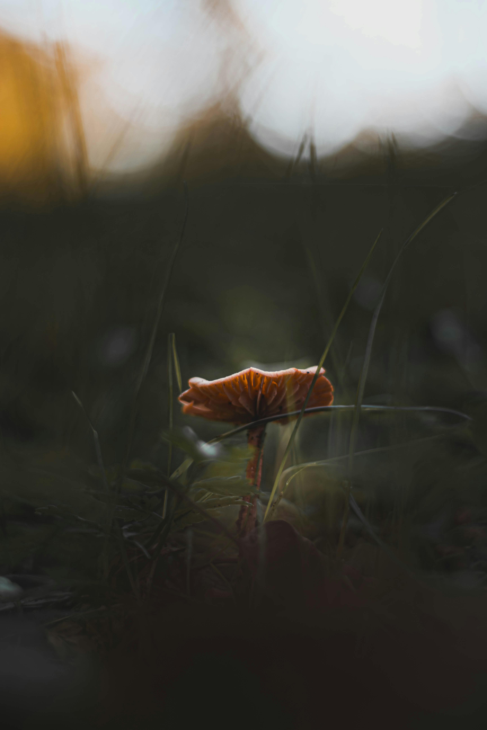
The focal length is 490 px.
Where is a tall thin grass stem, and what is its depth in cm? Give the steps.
Pixel: (154, 335)
Edges: (119, 482), (185, 182)
Size in pixels = √((185 − 119)² + (482 − 182)²) = 307 px
Real size ≈ 8.7 cm
Distance = focal length × real size ÷ size in pixels = 490 × 8.7 ÷ 307 = 13.9 cm
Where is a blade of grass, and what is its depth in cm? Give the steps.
Pixel: (369, 356)
Edges: (336, 555), (447, 195)
Size in pixels = √((447 − 336)² + (555 − 195)²) = 377 px
Real size ≈ 10.4 cm
Distance = focal length × real size ÷ size in pixels = 490 × 10.4 ÷ 377 = 13.5 cm
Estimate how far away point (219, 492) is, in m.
0.147
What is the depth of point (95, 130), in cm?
19.0
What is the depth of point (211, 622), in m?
0.087
